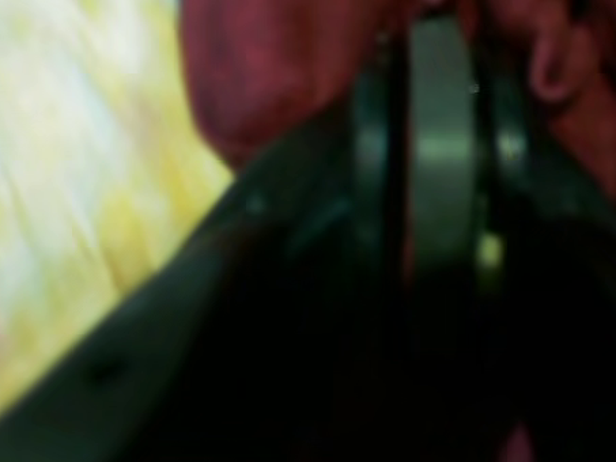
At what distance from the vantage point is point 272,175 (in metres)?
0.093

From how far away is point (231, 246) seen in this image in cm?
8.1

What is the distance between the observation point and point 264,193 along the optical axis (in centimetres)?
9.0

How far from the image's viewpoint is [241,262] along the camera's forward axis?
0.259ft

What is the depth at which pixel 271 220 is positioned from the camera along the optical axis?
0.085 m

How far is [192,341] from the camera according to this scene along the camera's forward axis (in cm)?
7.0

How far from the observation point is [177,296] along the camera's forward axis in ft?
0.247
